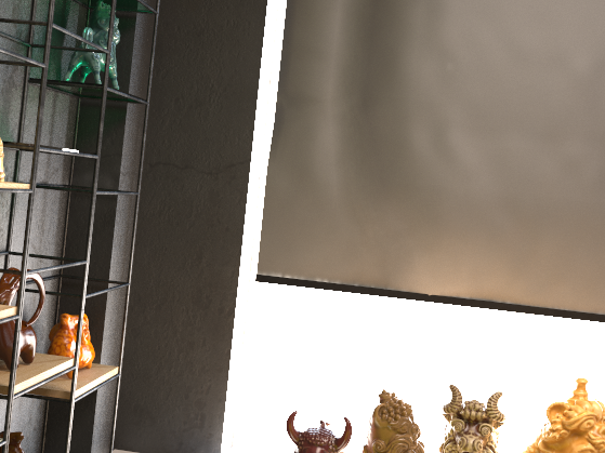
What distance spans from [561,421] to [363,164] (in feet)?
4.11

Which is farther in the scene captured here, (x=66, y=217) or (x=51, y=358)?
(x=66, y=217)

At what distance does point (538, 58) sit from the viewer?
3.67 m

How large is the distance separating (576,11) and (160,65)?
1641 millimetres

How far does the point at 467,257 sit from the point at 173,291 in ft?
3.83

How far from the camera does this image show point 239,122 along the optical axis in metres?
3.81

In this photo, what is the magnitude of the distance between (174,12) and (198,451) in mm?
1767

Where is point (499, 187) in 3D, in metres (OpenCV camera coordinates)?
(0.75, -0.15, 3.68)

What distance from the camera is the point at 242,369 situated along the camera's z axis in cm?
412

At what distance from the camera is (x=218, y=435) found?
385 centimetres

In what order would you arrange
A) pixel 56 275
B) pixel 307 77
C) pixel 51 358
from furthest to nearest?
pixel 307 77 > pixel 56 275 > pixel 51 358

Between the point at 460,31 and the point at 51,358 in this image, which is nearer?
the point at 51,358

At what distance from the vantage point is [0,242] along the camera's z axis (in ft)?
9.89

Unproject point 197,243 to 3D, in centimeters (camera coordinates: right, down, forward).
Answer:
(-42, 7, 384)

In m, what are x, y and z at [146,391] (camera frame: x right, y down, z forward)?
(-0.63, 0.67, 3.88)

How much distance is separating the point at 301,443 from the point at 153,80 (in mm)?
1592

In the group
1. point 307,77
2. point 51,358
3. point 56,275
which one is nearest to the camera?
point 51,358

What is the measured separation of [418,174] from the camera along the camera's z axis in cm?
370

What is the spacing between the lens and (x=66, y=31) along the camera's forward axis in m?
2.64

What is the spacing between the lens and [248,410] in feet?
13.5

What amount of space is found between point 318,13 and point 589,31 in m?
1.04

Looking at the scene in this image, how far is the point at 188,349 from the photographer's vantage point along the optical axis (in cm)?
386

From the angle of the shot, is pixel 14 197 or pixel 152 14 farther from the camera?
pixel 152 14
